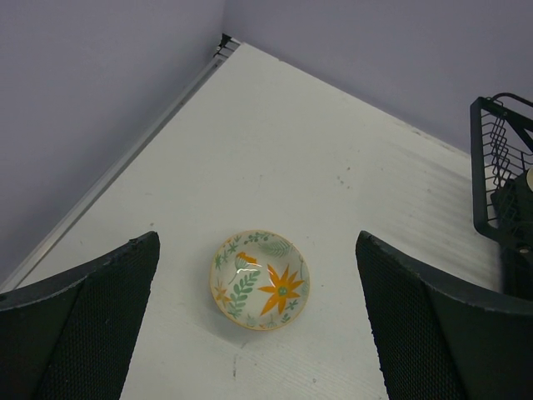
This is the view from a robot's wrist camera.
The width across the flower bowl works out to twelve centimetres.
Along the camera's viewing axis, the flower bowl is forty-three centimetres out.
